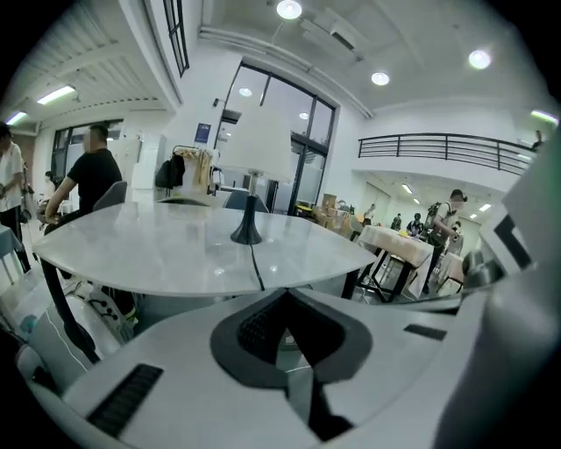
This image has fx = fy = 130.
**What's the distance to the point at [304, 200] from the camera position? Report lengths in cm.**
434 centimeters

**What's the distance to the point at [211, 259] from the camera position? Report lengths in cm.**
27 centimeters

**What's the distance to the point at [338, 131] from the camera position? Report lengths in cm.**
369 centimeters

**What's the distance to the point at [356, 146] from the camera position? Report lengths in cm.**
413 centimeters

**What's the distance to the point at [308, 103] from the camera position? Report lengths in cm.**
340 centimeters

